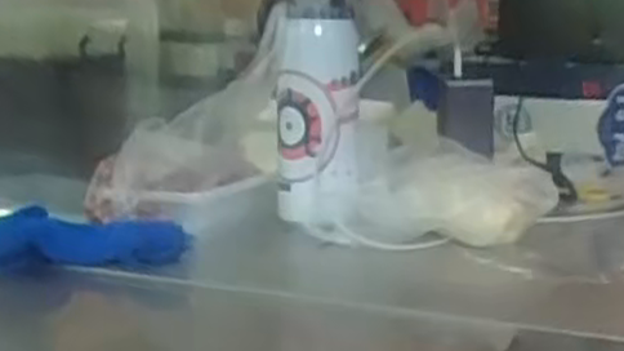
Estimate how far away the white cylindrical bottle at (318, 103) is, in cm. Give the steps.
Opposite edges: (318, 10), (317, 222)
True size ≈ 18.2 cm
Apparent size = √((318 - 317)² + (222 - 10)²) = 212 px
Focal length ≈ 930 px
Distance from the camera = focal length × true size / apparent size = 930 × 18.2 / 212 = 79.8 cm
